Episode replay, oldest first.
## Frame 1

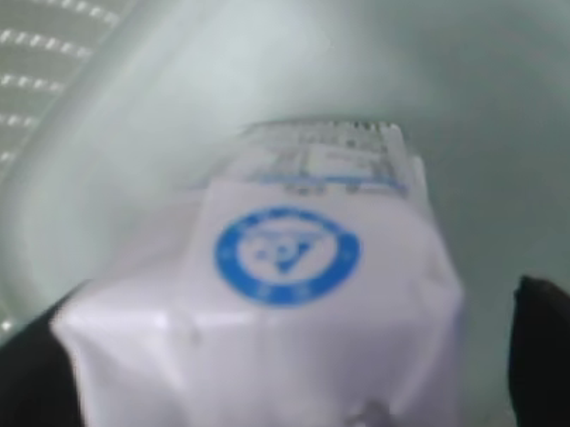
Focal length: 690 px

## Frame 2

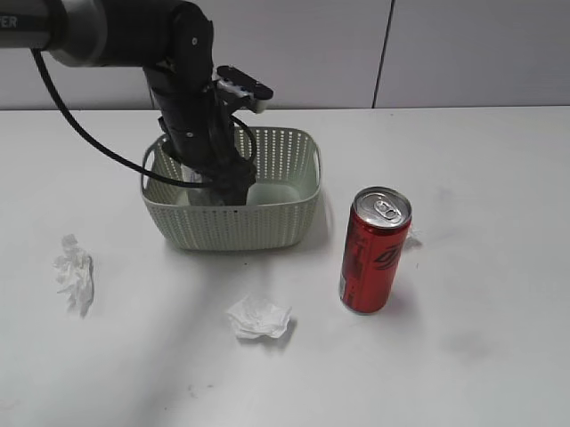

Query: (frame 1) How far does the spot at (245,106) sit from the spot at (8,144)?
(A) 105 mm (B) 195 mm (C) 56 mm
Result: (C)
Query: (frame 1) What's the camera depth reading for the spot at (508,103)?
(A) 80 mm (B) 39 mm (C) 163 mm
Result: (C)
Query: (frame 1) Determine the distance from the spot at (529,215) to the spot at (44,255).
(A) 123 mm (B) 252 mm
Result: (A)
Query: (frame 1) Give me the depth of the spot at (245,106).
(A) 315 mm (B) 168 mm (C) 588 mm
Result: (B)
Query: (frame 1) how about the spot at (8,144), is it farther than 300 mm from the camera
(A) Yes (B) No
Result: (B)
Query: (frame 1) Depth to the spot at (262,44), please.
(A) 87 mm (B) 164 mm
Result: (B)
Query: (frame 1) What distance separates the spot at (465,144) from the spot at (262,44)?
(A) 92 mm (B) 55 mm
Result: (B)
